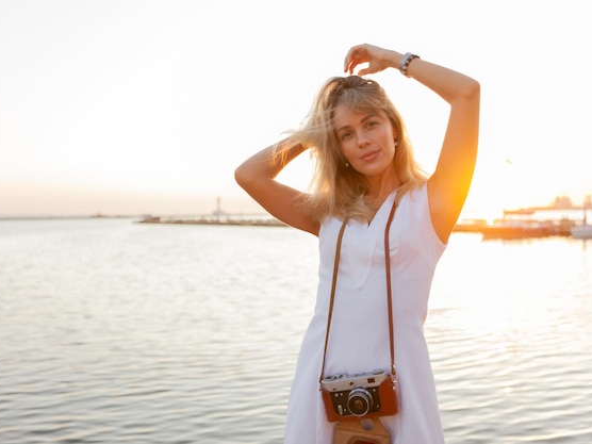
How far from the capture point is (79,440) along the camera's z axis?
6.99 meters

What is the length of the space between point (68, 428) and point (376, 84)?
20.3 ft

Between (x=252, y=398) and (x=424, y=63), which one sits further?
(x=252, y=398)

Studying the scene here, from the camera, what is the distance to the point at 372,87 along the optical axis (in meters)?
2.12

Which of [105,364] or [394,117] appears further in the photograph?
[105,364]

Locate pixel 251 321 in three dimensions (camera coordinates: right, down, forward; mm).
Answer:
(-874, 1958, 15120)

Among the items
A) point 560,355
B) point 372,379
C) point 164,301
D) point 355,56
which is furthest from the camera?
point 164,301

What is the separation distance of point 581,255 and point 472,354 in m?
30.7

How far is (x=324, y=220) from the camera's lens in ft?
7.05

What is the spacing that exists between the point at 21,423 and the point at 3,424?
18cm

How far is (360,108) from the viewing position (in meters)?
2.10

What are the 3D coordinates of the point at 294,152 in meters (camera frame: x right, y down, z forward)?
(0.00, -0.21, 2.29)

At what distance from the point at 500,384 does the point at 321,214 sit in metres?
7.33

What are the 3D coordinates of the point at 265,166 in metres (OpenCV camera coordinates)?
(-0.09, -0.17, 2.32)

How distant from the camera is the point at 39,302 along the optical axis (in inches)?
768

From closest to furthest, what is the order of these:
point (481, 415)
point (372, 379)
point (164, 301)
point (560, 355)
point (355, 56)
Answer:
point (372, 379) < point (355, 56) < point (481, 415) < point (560, 355) < point (164, 301)

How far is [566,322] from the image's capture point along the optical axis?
47.1ft

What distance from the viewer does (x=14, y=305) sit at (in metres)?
19.1

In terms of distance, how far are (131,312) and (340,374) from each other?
1556 cm

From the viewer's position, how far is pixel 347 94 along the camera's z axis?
2122mm

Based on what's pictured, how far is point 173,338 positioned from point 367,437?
1135 cm

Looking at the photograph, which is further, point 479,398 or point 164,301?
point 164,301

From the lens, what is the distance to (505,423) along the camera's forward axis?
729 centimetres
